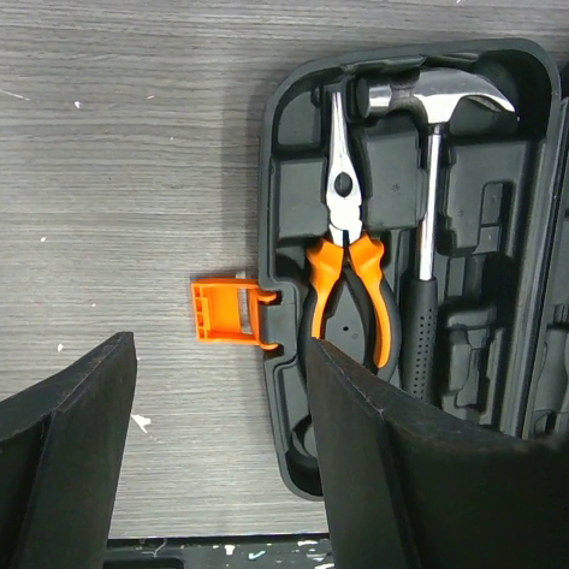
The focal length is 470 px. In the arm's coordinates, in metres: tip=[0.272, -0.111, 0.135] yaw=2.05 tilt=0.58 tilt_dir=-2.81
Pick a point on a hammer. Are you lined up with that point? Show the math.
Hammer: pixel (431, 93)
Where the gripper would land: (200, 255)
Error right in the picture ≈ 0.108 m
Error up in the picture ≈ 0.085 m
Picture right, in the arm's axes = (cos(yaw), sin(yaw)) = (cos(2.05), sin(2.05)) = (-0.461, 0.887)
Picture up, in the arm's axes = (-sin(yaw), cos(yaw)) = (-0.887, -0.461)
Move = error right × picture right + error up × picture up = 0.108 × (-0.461, 0.887) + 0.085 × (-0.887, -0.461) = (-0.125, 0.057) m
Goal = tip + move = (0.272, -0.111) + (-0.125, 0.057) = (0.147, -0.054) m
Distance to move = √((-0.125)² + 0.057²) = 0.137 m
Lined up (within 0.02 m)? 0.137 ≥ 0.02, so no
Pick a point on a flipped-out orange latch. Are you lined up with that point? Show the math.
Flipped-out orange latch: pixel (219, 321)
Where the gripper would land: (200, 255)
Error right in the picture ≈ 0.010 m
Error up in the picture ≈ -0.039 m
Picture right, in the arm's axes = (cos(yaw), sin(yaw)) = (cos(2.05), sin(2.05)) = (-0.461, 0.887)
Picture up, in the arm's axes = (-sin(yaw), cos(yaw)) = (-0.887, -0.461)
Move = error right × picture right + error up × picture up = 0.010 × (-0.461, 0.887) + (-0.039) × (-0.887, -0.461) = (0.030, 0.027) m
Goal = tip + move = (0.272, -0.111) + (0.030, 0.027) = (0.302, -0.084) m
Distance to move = √(0.030² + 0.027²) = 0.040 m
Lined up (within 0.02 m)? 0.040 ≥ 0.02, so no
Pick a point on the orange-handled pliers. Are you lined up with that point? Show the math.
Orange-handled pliers: pixel (326, 258)
Where the gripper would land: (200, 255)
Error right in the picture ≈ 0.063 m
Error up in the picture ≈ 0.004 m
Picture right, in the arm's axes = (cos(yaw), sin(yaw)) = (cos(2.05), sin(2.05)) = (-0.461, 0.887)
Picture up, in the arm's axes = (-sin(yaw), cos(yaw)) = (-0.887, -0.461)
Move = error right × picture right + error up × picture up = 0.063 × (-0.461, 0.887) + 0.004 × (-0.887, -0.461) = (-0.033, 0.054) m
Goal = tip + move = (0.272, -0.111) + (-0.033, 0.054) = (0.239, -0.057) m
Distance to move = √((-0.033)² + 0.054²) = 0.063 m
Lined up (within 0.02 m)? 0.063 ≥ 0.02, so no
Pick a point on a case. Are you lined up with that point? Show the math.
Case: pixel (523, 203)
Where the gripper would land: (200, 255)
Error right in the picture ≈ 0.164 m
Error up in the picture ≈ 0.033 m
Picture right, in the arm's axes = (cos(yaw), sin(yaw)) = (cos(2.05), sin(2.05)) = (-0.461, 0.887)
Picture up, in the arm's axes = (-sin(yaw), cos(yaw)) = (-0.887, -0.461)
Move = error right × picture right + error up × picture up = 0.164 × (-0.461, 0.887) + 0.033 × (-0.887, -0.461) = (-0.105, 0.130) m
Goal = tip + move = (0.272, -0.111) + (-0.105, 0.130) = (0.167, 0.019) m
Distance to move = √((-0.105)² + 0.130²) = 0.167 m
Lined up (within 0.02 m)? 0.167 ≥ 0.02, so no
